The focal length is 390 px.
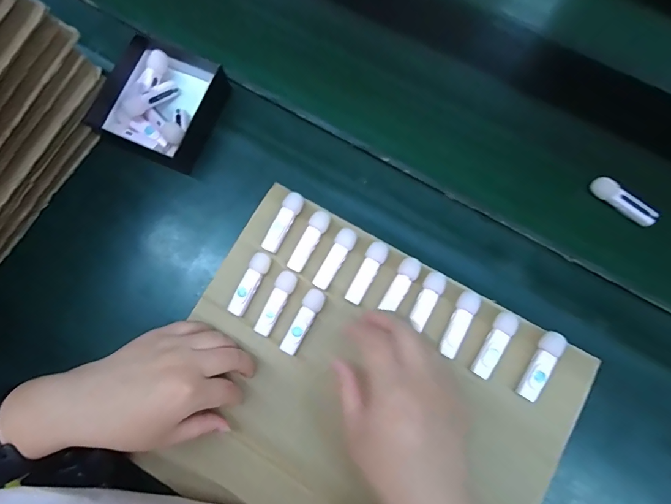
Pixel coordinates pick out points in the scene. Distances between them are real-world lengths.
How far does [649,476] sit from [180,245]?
0.485 m

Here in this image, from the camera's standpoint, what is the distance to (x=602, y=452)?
0.364 meters

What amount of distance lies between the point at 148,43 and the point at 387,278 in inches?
14.10

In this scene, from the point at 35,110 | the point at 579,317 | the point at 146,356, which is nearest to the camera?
the point at 146,356

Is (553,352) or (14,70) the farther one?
(553,352)

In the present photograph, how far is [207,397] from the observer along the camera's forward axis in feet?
0.959

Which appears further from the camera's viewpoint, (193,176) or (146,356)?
(193,176)

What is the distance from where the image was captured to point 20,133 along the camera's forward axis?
326 millimetres

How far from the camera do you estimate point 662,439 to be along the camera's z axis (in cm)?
37.0

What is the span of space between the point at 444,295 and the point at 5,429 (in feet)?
1.200

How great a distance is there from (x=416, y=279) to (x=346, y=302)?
2.79 inches

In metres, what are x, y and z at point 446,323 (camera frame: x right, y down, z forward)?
(0.102, 0.067, 0.373)

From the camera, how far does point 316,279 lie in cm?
37.4

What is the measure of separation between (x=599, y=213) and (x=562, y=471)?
0.830 feet

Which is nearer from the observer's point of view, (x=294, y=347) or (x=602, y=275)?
(x=294, y=347)

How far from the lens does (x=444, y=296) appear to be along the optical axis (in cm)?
37.7

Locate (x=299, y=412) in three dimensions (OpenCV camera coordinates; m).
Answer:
(-0.035, 0.150, 0.361)

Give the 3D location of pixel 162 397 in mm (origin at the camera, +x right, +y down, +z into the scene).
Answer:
(-127, 106, 273)

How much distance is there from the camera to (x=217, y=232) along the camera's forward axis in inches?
15.77

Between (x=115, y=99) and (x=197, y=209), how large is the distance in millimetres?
146

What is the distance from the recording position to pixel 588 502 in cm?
35.9

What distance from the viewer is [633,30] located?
55.7 cm

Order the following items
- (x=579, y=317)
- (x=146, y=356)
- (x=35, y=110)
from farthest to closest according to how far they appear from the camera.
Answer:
(x=579, y=317)
(x=35, y=110)
(x=146, y=356)
